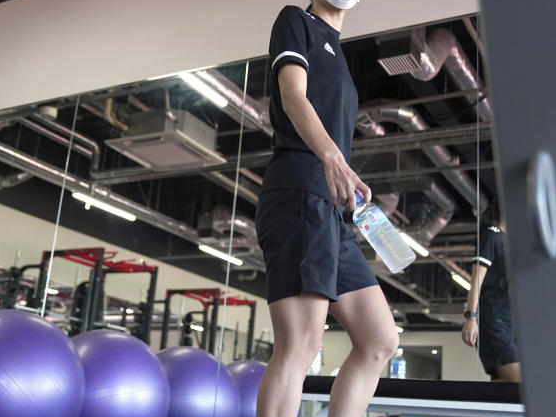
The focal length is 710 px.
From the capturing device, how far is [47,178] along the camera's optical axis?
16.6 feet

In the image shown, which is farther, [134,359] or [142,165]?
[142,165]

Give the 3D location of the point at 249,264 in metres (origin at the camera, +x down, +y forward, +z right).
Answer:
(0.35, 4.45, -0.18)

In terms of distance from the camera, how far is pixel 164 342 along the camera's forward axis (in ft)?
17.8

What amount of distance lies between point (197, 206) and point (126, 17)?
1.39m

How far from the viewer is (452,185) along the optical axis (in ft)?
12.2

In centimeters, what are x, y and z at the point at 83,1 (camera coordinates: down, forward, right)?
(-148, 504, -139)

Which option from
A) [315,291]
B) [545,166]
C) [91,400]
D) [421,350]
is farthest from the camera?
[421,350]

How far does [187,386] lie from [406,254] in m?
2.08

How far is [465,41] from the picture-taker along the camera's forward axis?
3.55 m

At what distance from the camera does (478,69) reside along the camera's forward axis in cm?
343

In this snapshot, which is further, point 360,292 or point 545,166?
point 360,292

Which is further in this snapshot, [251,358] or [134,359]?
[251,358]

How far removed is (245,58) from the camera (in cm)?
423

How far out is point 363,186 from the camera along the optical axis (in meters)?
1.45

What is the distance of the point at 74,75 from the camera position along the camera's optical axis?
4.92 metres

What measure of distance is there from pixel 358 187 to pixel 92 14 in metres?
4.04

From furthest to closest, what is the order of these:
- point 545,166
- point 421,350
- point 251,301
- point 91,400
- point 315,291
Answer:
point 251,301 → point 421,350 → point 91,400 → point 315,291 → point 545,166

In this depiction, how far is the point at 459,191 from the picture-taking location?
12.0 feet

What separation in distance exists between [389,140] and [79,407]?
219 centimetres

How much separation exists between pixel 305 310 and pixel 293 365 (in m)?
0.14

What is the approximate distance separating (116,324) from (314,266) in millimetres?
3922

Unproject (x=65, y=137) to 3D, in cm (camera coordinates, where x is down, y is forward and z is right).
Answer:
(-51, 498, -152)
